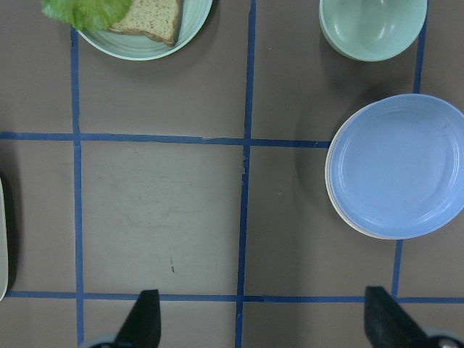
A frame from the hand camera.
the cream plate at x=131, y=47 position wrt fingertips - 154 mm to the left; 196 mm up; 318 mm forward
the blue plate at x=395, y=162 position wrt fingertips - 221 mm to the right; 38 mm up; 340 mm forward
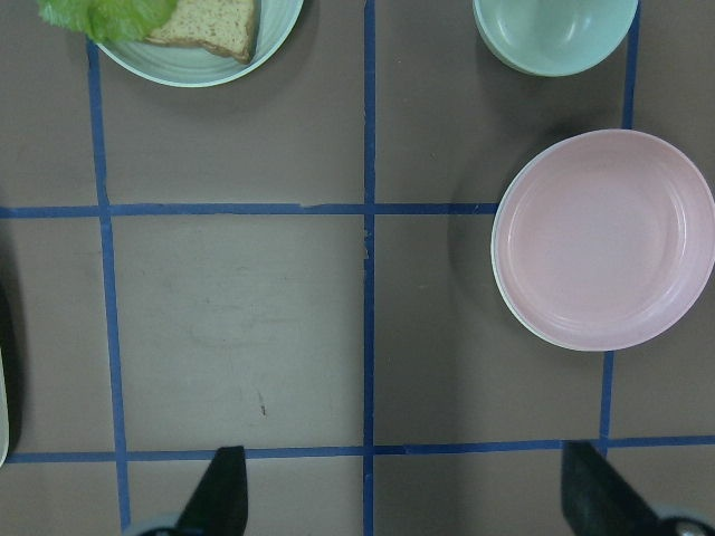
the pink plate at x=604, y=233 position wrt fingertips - 218 mm to the right; 54 mm up; 344 mm forward
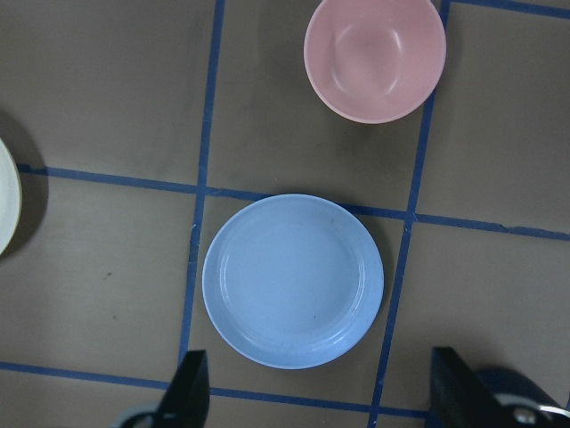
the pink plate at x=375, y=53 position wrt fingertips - 81 mm to the right; 196 mm up; 301 mm forward
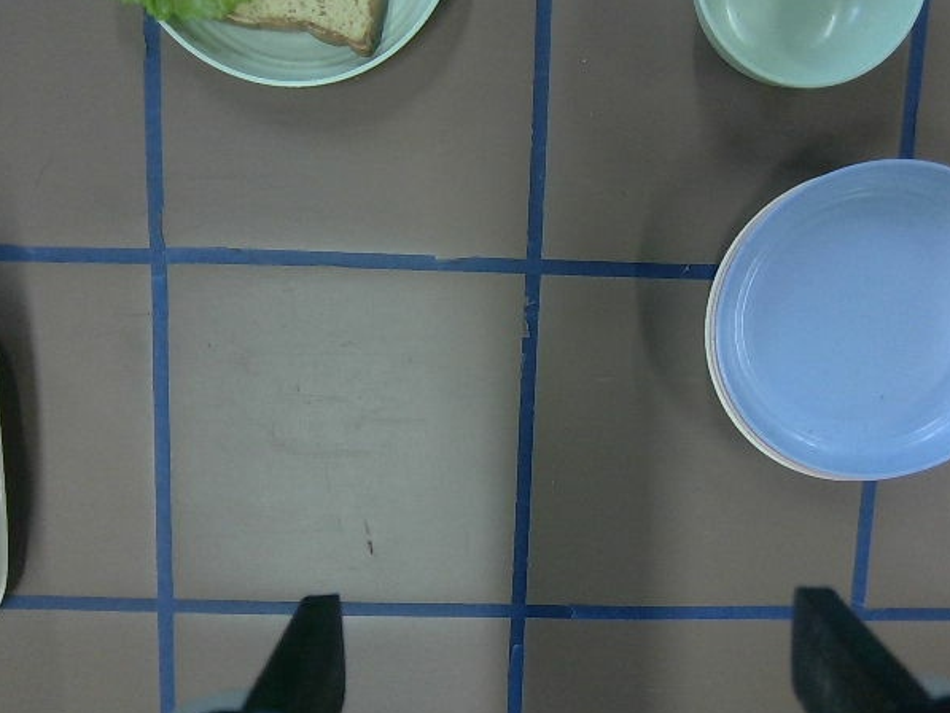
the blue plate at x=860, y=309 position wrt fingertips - 220 mm to the right; 42 mm up; 338 mm forward
